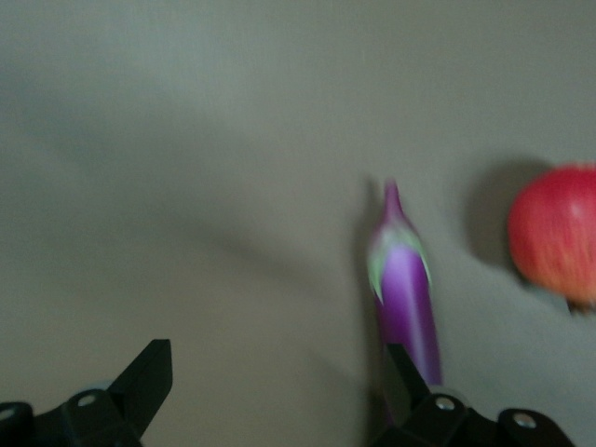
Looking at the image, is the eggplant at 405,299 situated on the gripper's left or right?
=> right
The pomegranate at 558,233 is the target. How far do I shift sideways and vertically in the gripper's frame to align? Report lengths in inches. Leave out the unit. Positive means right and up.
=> [+5.7, +2.2]
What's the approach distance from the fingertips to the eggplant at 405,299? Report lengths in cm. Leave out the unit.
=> 5.7
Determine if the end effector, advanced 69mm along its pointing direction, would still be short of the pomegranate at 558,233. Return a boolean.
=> false
